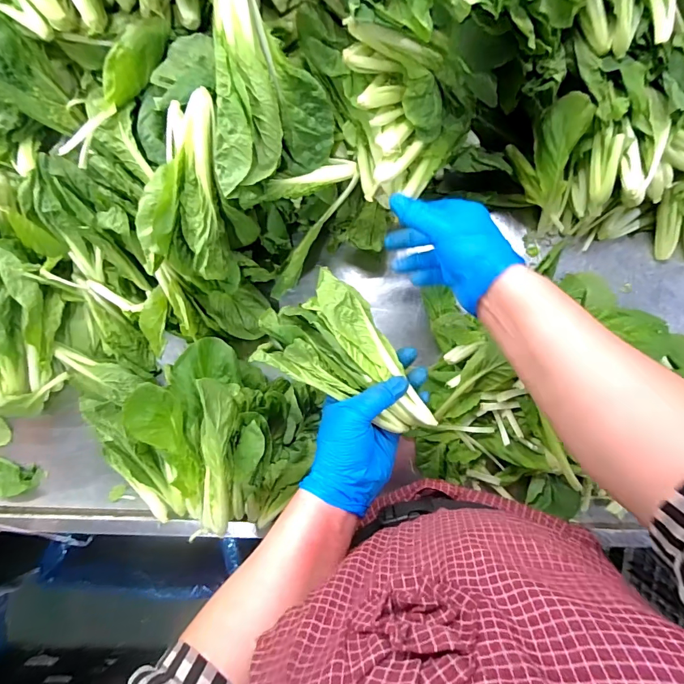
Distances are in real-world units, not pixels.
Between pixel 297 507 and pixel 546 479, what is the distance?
302 millimetres

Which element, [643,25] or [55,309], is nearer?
[643,25]

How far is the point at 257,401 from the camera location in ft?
1.510

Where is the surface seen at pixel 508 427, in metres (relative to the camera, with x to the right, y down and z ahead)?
(0.186, 0.096, 0.457)

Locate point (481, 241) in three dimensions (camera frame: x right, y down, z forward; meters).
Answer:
(0.115, -0.083, 0.337)

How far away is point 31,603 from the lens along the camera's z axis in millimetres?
1364

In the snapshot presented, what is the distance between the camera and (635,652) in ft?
0.594

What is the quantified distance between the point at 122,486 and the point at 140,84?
0.471 metres

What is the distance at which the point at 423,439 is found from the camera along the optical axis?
50.0cm

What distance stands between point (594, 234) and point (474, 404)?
260 millimetres

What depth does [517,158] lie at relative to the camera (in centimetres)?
44.9

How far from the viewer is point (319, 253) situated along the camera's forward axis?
545 millimetres

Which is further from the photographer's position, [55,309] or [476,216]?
[55,309]

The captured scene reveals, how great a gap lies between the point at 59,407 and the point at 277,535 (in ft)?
1.346

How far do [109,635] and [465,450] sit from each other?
155.4 cm

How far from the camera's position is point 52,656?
1.300 meters

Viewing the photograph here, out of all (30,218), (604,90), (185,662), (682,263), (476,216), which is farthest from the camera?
(682,263)

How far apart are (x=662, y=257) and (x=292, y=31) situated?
485 millimetres

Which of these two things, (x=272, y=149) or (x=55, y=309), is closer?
(x=272, y=149)

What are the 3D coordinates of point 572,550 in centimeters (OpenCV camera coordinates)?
(17.6, 15.9, 31.1)

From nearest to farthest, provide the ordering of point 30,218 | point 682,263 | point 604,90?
1. point 604,90
2. point 30,218
3. point 682,263

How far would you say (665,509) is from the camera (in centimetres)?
26.3

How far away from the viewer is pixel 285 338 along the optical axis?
0.360 m
